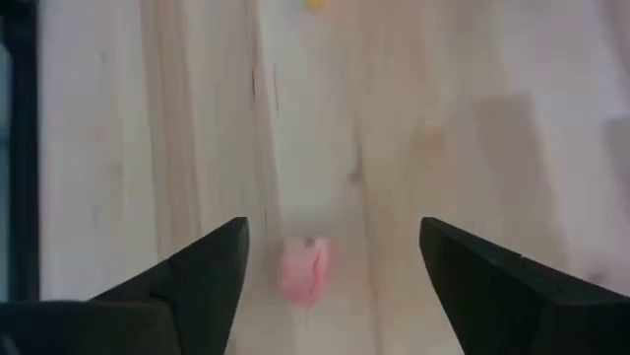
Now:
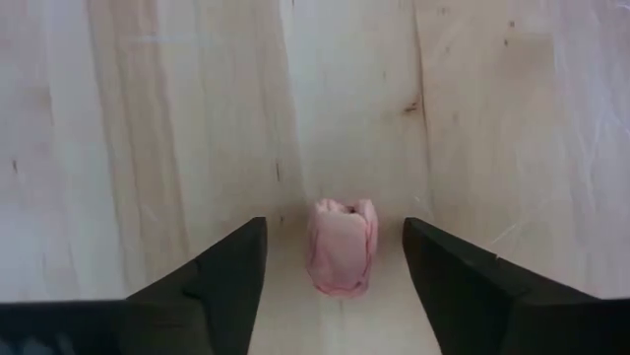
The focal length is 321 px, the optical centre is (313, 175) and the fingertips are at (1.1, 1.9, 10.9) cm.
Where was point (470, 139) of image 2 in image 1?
[393, 198]
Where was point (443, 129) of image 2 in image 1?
[376, 191]
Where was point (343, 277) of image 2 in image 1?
[300, 288]
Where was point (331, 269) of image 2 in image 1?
[291, 283]
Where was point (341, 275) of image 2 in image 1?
[299, 287]
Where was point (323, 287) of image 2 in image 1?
[286, 295]
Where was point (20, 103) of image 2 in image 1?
[100, 171]
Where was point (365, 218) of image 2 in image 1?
[314, 249]
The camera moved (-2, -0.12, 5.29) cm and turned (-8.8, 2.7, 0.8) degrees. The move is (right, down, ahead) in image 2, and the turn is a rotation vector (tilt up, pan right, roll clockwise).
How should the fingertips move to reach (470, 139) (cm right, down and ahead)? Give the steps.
Match in image 1: (393, 198)
Lens distortion: small
Corrected for the turn = (393, 198) rotated by (8.8, -2.7, -0.8) degrees = (377, 148)
Disparity in x = 377 - 470 = -93 px
Pixels from centre = 377 - 313 = 64 px
Depth = (focal length * move right - pixels from centre * move ahead) / disparity = (321 * (-2) - 64 * 5.29) / (-93) = (-642 - 338.56) / (-93) = -980.56 / (-93) = 10.5 cm
Right of the camera = (x - centre x) * depth / focal length = (470 - 313) * 10.5 / 321 = 5.1 cm
Down from the camera = (y - centre y) * depth / focal length = (139 - 175) * 10.5 / 321 = -1.2 cm
Offset = (right, down, depth) - fingertips = (5.1, -1.2, 10.5) - (1.1, 1.9, 10.9) = (4.0, -3.1, -0.4) cm
Is that point where the fingertips would close? no
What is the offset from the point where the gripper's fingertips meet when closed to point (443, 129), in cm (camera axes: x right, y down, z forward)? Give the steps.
Match in image 1: (376, 191)
Lens distortion: small
Corrected for the turn = (376, 191) rotated by (8.8, -2.7, -0.8) degrees = (361, 141)
Disparity in x = 361 - 443 = -82 px
Pixels from centre = 361 - 313 = 48 px
Depth = (focal length * move right - pixels from centre * move ahead) / disparity = (321 * (-2) - 48 * 5.29) / (-82) = (-642 - 253.92) / (-82) = -895.92 / (-82) = 10.9 cm
Right of the camera = (x - centre x) * depth / focal length = (443 - 313) * 10.9 / 321 = 4.4 cm
Down from the camera = (y - centre y) * depth / focal length = (129 - 175) * 10.9 / 321 = -1.6 cm
Offset = (right, down, depth) - fingertips = (4.4, -1.6, 10.9) - (1.1, 1.9, 10.9) = (3.3, -3.5, 0.0) cm
Is that point where the fingertips would close? no
